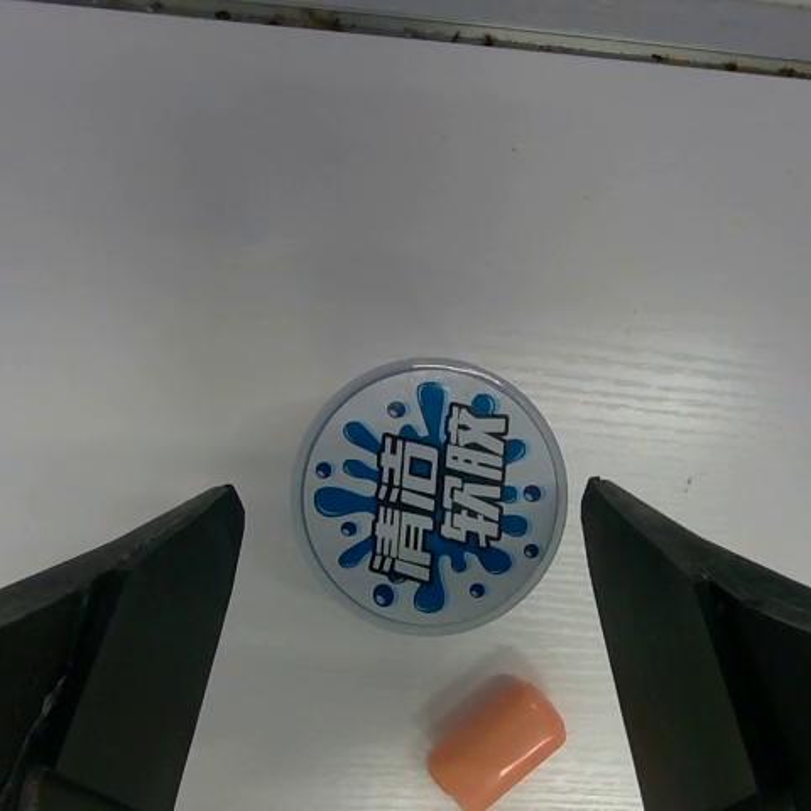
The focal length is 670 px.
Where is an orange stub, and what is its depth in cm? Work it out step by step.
Position in the image: (497, 740)
Edges: (469, 718), (525, 774)
Span in the image = √((525 - 469)² + (774 - 718)²) = 79 px
Physical span ≈ 2.4 cm
Distance from the camera = focal length · physical span / span in the image = 670 · 2.4 / 79 = 20.4 cm
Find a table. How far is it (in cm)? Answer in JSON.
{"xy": [735, 252], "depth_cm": 23.3}
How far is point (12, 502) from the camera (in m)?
0.214
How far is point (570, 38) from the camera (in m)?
0.236
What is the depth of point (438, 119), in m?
0.230
